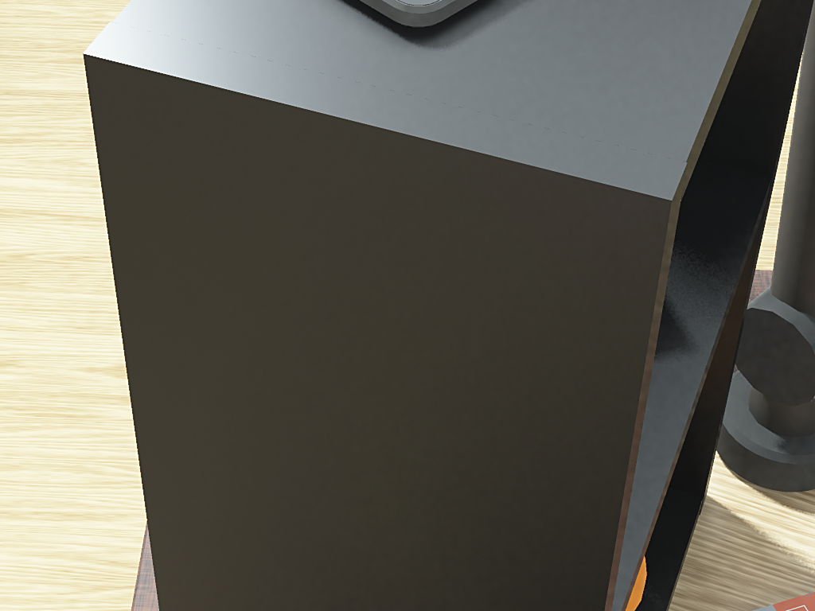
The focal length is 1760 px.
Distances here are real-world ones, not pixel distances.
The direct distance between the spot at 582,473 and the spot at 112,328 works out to 188.9 cm.
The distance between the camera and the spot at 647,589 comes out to 103.1 cm.
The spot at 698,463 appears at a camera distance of 106.3 cm.
